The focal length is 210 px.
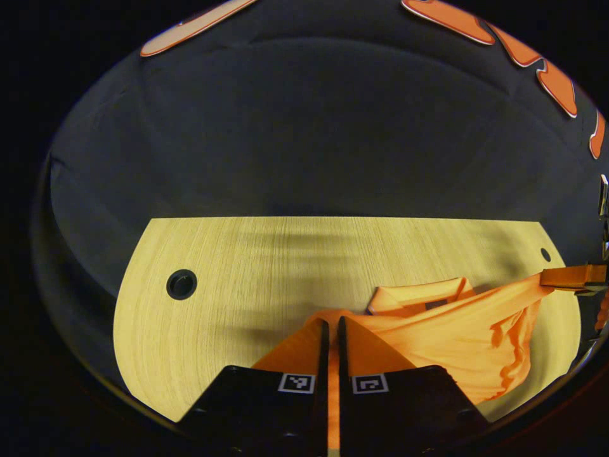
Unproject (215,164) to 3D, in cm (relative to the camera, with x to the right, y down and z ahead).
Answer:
(-13.2, -10.5, 26.2)

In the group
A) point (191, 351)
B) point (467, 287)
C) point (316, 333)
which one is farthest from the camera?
point (467, 287)

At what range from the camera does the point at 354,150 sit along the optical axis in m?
0.245

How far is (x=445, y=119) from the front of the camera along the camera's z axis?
18.2 centimetres

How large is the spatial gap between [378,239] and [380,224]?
4.2 cm

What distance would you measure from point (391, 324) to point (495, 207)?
415 mm

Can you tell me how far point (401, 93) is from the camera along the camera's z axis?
0.168 meters

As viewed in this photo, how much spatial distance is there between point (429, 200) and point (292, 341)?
13.56 inches

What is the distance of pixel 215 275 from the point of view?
28.8 centimetres

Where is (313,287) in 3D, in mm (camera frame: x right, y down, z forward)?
(11, 93, 273)

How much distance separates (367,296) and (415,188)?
210mm

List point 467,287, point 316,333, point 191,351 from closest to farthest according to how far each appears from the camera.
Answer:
point 316,333 < point 191,351 < point 467,287

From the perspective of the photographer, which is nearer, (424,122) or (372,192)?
(424,122)

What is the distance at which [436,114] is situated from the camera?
18.0 centimetres

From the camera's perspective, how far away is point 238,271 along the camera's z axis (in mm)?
292

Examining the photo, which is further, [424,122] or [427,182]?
[427,182]

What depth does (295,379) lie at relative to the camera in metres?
0.063

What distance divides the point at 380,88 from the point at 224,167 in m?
0.238

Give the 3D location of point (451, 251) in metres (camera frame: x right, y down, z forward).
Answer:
(0.271, 0.049, 0.302)

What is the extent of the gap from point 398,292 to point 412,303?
2.8 cm

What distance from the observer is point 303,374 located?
0.230 ft

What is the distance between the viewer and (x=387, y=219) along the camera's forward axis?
363 millimetres
